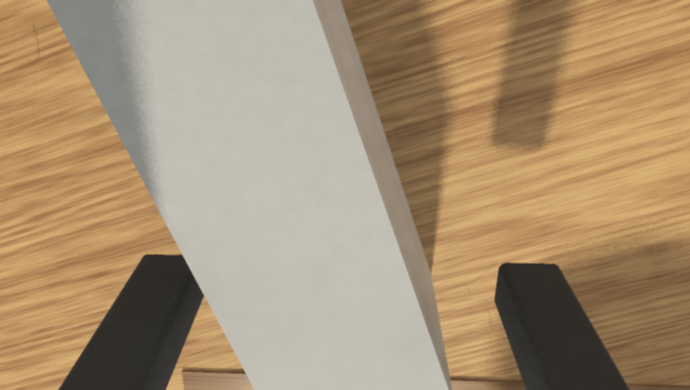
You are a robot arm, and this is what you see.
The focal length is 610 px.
(1) What is the depth gap between the gripper fingertips and point <448, 341>, along the approach direction only, in cm?
Solution: The axial distance from the jaws to point <448, 341> is 2.6 centimetres.
(2) How far do the arm's fingertips sit from point <529, 28>, in cm?
Solution: Straight-line range from the fingertips to point <529, 28>: 6.7 centimetres.
(3) Work out where to send the fingers, relative to themselves, to reach the block. Report lengths in cm.
Solution: To touch the block, the robot must shift its gripper 1.3 centimetres to the left, 3.3 centimetres up and 2.4 centimetres back.
